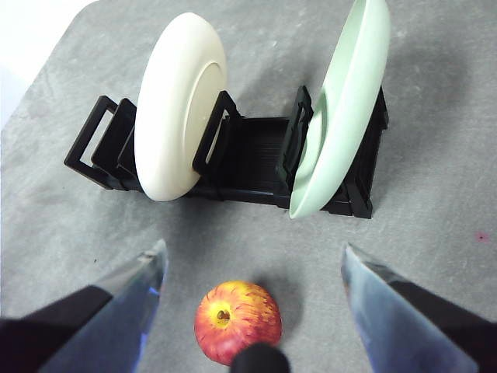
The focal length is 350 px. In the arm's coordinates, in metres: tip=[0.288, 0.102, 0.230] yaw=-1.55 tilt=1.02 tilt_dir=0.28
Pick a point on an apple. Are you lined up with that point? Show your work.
Apple: pixel (236, 319)
Going straight down, the gripper lands at: (352, 349)
Gap right in the image: about -0.080 m
Gap up in the image: about 0.017 m
Image right, in the arm's axes = (cos(yaw), sin(yaw)) = (cos(-1.55), sin(-1.55)) = (0.021, -1.000)
Image up, in the arm's axes = (-sin(yaw), cos(yaw)) = (1.000, 0.021)
Move = gap right * image right + gap up * image up = -0.080 * (0.021, -1.000) + 0.017 * (1.000, 0.021) = (0.015, 0.080) m
Target = tip + move = (0.288, 0.102) + (0.015, 0.080) = (0.303, 0.182) m
Length of the move = sqrt(0.015^2 + 0.080^2) = 0.081 m
Lined up (within 0.02 m)? 0.081 >= 0.02, so no
